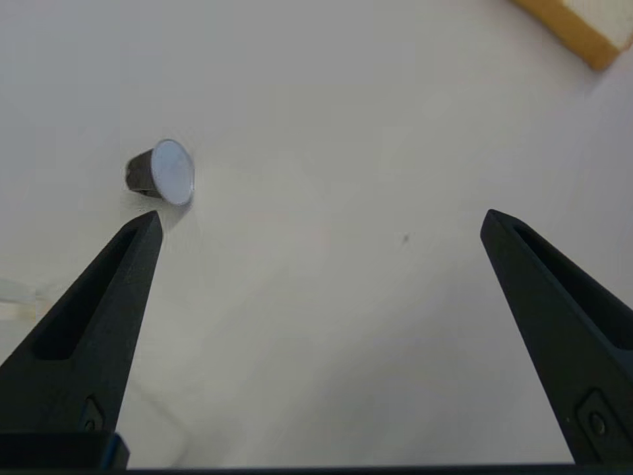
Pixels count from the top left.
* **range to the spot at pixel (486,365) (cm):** 22.7
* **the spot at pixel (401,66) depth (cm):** 27.2
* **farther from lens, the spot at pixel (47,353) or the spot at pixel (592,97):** spot at pixel (592,97)
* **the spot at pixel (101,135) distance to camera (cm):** 26.1
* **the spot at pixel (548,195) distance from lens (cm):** 25.0
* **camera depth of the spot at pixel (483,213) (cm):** 24.8
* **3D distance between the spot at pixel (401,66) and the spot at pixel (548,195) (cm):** 11.8
